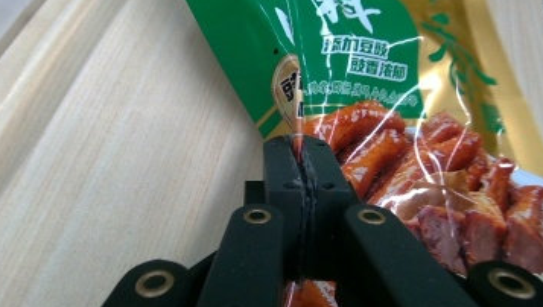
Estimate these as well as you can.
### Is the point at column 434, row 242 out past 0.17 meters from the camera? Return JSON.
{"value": false}

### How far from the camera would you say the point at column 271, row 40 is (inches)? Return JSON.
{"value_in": 3.7}

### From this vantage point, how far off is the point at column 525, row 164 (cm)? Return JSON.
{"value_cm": 13.0}

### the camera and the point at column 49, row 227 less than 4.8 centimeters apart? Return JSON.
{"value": false}

